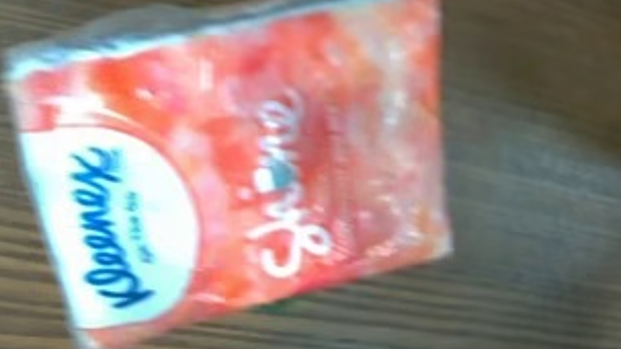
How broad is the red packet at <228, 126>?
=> 7.0 centimeters
